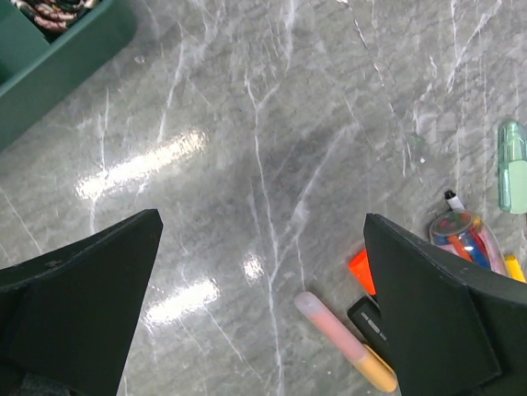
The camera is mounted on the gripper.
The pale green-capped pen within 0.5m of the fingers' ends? Yes
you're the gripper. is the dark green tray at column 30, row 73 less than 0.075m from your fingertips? No
